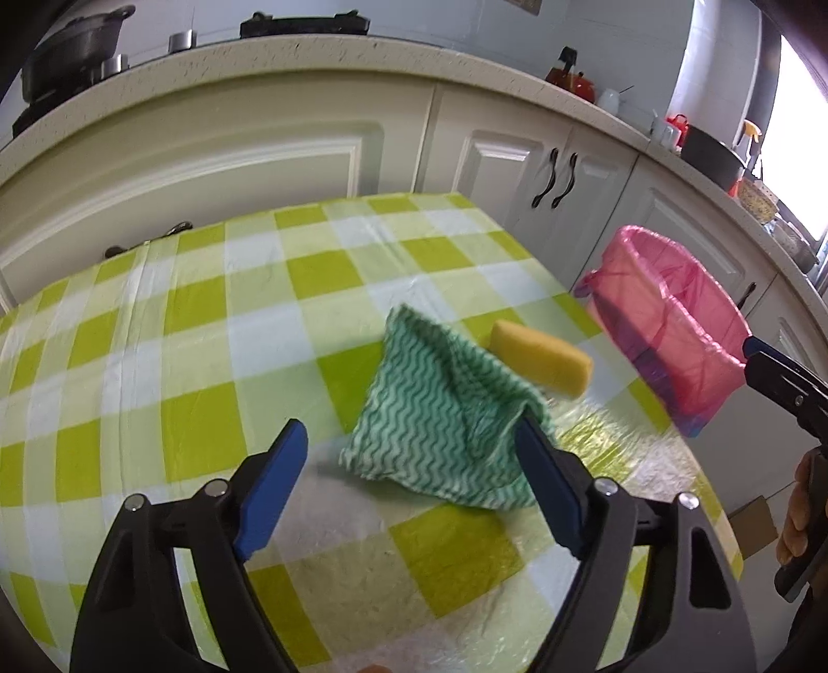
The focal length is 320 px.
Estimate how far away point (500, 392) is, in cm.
16.8
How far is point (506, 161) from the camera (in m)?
0.440
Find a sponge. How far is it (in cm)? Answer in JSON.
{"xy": [542, 358], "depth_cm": 17.4}
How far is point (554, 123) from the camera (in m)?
0.404
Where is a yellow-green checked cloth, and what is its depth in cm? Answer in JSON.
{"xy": [148, 370], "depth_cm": 16.7}
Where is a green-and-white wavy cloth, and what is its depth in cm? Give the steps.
Pixel: (444, 405)
Edges: (431, 495), (482, 348)
Size in pixels = √((482 − 431)² + (495 − 348)²) = 156 px
Actual size ≈ 8.3 cm
Distance = focal length × actual size / size in pixels = 320 × 8.3 / 156 = 17.0 cm
